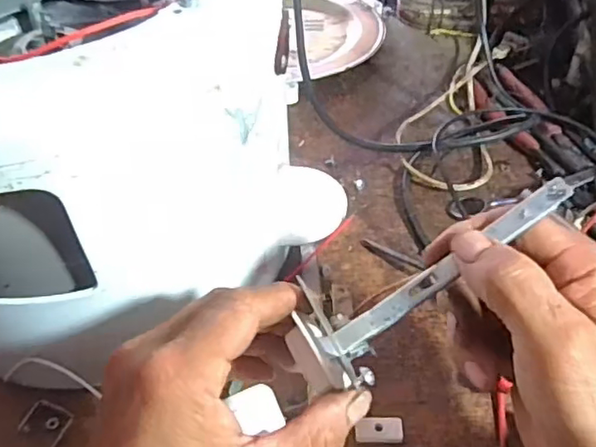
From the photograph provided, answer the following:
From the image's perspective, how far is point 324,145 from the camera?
50.1 cm

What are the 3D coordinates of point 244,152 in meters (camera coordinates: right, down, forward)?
(-0.027, -0.035, 0.294)

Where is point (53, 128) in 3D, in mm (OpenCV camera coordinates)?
(-92, -36, 220)

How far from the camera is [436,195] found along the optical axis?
450 millimetres

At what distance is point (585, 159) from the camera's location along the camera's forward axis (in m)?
0.46

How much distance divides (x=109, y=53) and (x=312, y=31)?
422 mm

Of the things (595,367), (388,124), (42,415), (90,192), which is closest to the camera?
(595,367)

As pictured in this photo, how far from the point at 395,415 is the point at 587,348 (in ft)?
0.48

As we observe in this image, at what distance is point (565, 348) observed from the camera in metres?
0.22

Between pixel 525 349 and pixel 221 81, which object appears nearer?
pixel 525 349

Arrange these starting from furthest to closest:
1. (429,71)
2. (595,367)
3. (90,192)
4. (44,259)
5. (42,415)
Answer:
(429,71)
(42,415)
(44,259)
(90,192)
(595,367)

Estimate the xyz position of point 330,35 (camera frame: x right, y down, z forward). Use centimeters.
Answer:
(3.4, -19.7, 61.7)

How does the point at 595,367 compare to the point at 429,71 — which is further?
the point at 429,71

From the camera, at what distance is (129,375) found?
230 mm

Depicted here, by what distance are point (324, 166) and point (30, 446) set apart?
28.3cm

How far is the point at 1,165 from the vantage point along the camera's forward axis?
0.733ft

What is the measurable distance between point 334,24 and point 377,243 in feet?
1.01

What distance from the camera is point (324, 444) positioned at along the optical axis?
0.23 metres

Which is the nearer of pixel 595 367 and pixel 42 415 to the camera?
pixel 595 367

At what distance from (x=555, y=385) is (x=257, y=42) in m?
0.20

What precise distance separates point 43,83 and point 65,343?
0.16m

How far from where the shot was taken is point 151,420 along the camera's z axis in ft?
0.69

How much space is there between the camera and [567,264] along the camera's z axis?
0.24 m
